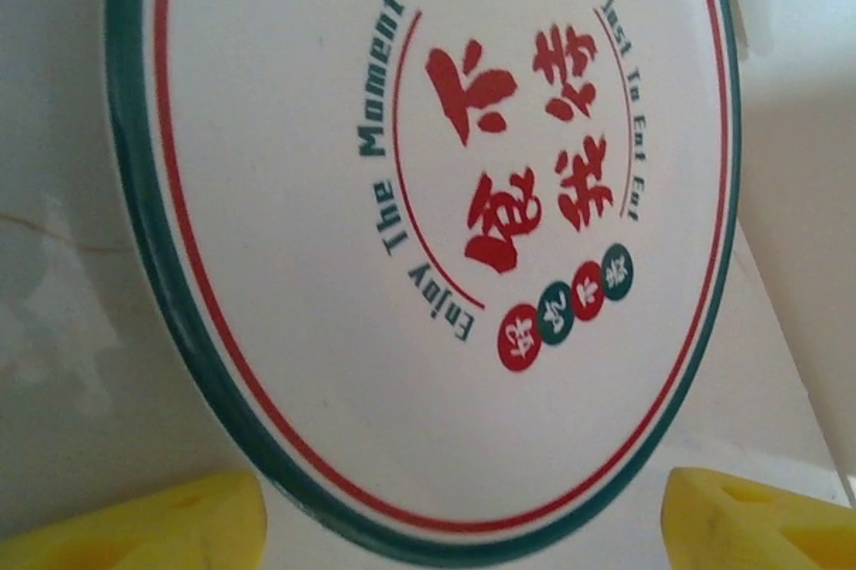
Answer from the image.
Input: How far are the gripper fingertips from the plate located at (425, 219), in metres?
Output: ~0.052 m
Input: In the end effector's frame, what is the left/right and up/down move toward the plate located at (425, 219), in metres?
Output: left 0.008 m, up 0.037 m
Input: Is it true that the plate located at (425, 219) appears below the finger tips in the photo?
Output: no
